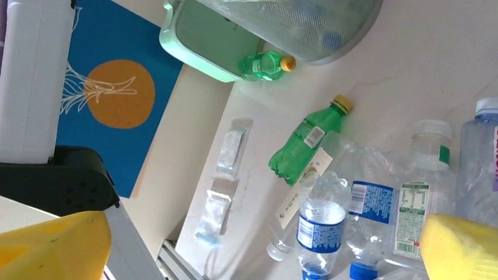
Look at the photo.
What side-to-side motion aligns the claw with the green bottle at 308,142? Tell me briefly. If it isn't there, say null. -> 6.5 centimetres right, approximately.
